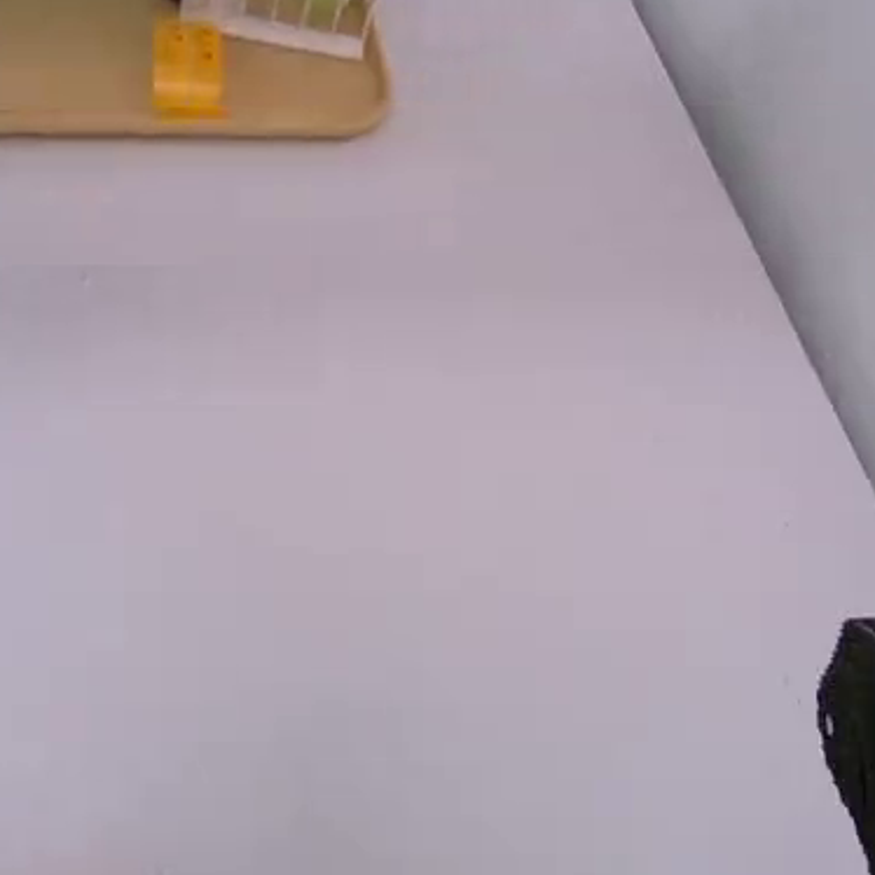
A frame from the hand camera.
In the left-right direction, the yellow block at (185, 47) is displaced from the claw by 3.9 inches to the left.
Along the tool axis, the yellow block at (185, 47) sits beyond the tool tip by 15.2 inches.
